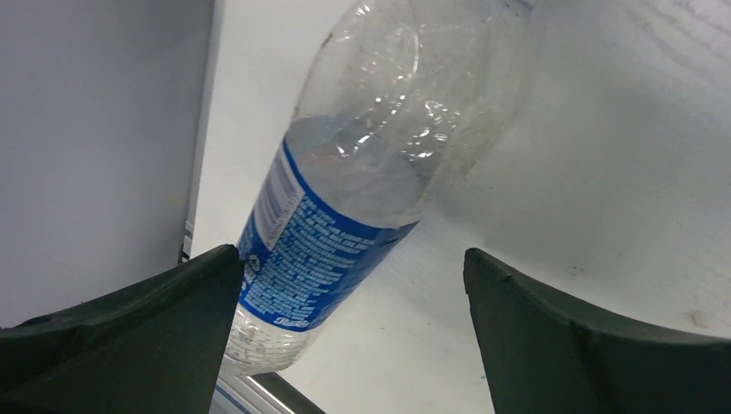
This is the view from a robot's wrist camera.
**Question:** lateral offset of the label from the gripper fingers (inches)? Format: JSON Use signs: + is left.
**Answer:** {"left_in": 0.5}

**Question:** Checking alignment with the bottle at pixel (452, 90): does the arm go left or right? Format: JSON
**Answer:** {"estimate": "right"}

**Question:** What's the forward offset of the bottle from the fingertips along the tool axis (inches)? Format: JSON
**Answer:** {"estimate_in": 1.5}

